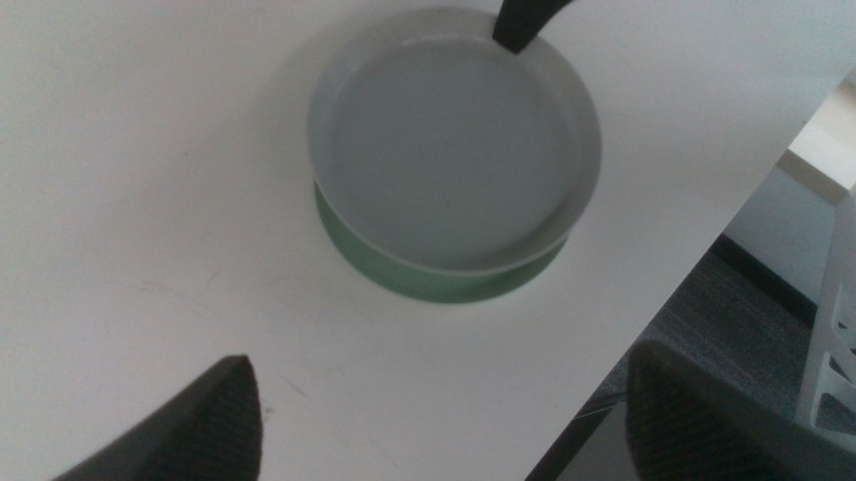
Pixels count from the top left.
Do you know how far the fingertips are from the green bowl at (442, 283)?
=> 0.274 m.
